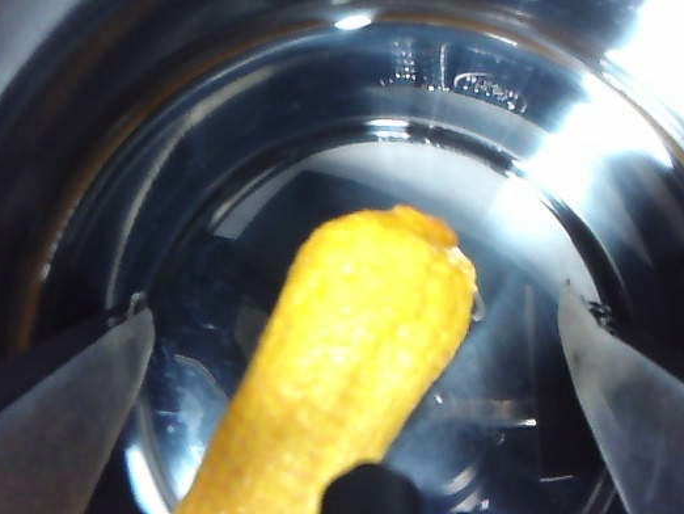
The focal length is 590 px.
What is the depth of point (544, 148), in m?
0.155
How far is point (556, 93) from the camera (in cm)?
14.0
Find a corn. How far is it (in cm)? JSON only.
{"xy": [368, 323], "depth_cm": 11.1}
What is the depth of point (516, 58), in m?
0.137
